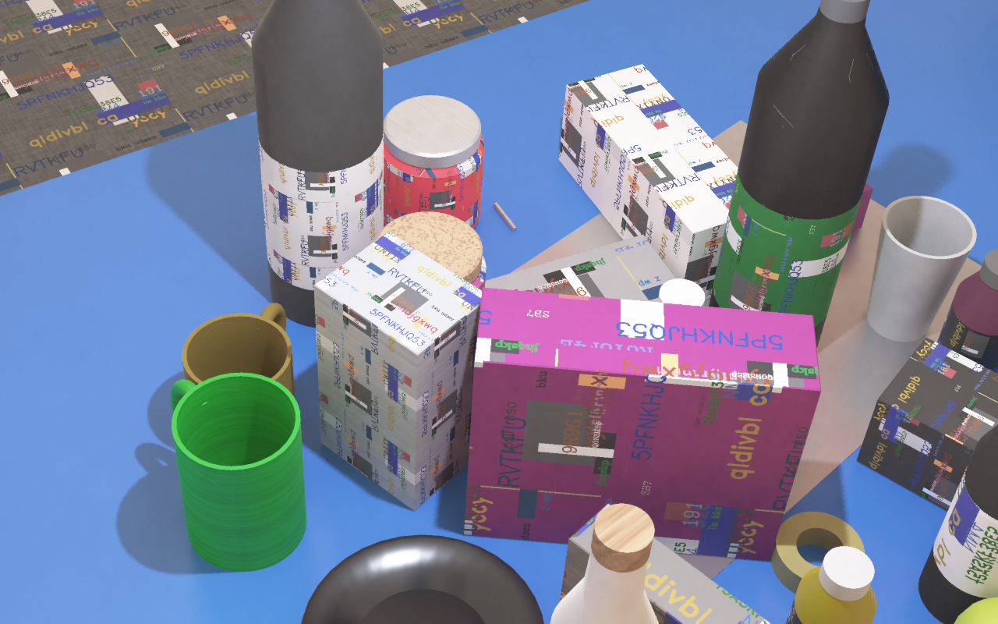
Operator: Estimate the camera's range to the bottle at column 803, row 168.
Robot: roughly 1.015 m
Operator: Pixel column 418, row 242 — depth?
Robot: roughly 1.073 m
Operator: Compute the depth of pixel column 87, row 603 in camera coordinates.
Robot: roughly 0.984 m
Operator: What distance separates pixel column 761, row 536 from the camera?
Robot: roughly 1.015 m
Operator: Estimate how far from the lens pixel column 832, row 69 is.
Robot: roughly 0.979 m
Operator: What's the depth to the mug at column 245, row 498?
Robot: roughly 0.952 m
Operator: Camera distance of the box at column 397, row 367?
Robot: roughly 0.960 m
